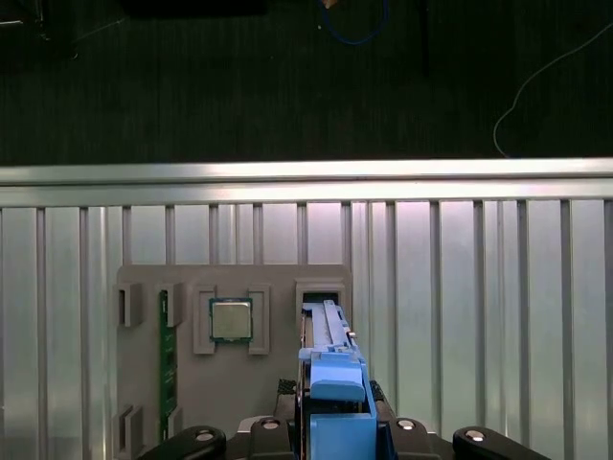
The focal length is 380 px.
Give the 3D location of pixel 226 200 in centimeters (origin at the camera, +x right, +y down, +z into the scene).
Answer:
(-7.2, -3.0, 33.9)

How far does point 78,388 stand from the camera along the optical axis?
33.9 cm

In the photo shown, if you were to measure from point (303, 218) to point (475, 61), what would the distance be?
1111 mm

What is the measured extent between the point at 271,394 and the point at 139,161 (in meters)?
1.015

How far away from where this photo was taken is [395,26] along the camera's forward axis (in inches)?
45.61

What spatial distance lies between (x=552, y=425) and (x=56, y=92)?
55.57 inches

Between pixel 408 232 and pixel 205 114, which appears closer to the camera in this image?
pixel 408 232

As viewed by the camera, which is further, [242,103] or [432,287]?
[242,103]

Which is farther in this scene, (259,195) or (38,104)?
(38,104)

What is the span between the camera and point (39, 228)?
0.342 m

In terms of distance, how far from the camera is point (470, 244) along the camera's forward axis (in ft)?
1.117

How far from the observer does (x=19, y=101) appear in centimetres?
114.6

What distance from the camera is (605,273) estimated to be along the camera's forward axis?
34.0 cm

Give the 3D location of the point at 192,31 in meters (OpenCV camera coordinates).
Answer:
(-0.347, -0.620, 1.146)

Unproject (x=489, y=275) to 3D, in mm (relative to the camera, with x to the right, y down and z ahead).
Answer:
(165, 37, 340)

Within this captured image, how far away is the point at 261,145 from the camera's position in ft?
3.759

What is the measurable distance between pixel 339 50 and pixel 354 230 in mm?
987

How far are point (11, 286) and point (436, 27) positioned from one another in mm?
1268

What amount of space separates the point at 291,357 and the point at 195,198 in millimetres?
164

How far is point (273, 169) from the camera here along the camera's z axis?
1.111 ft

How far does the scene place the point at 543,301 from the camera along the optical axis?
34.0 cm
